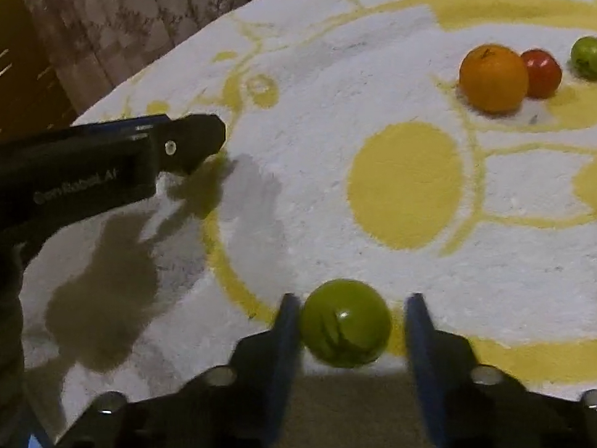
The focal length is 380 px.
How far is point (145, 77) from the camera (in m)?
0.287
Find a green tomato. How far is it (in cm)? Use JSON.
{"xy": [588, 55], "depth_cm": 18.9}
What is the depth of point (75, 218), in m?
0.083
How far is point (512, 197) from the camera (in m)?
0.155
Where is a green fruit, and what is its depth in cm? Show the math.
Location: (345, 323)
Edges: (300, 312), (389, 334)
Size in the image = √((389 − 300)² + (334 − 312)²) = 92 px
Actual size ≈ 2.8 cm
Depth = focal length × actual size / size in the image = 380 × 2.8 / 92 = 11.6 cm
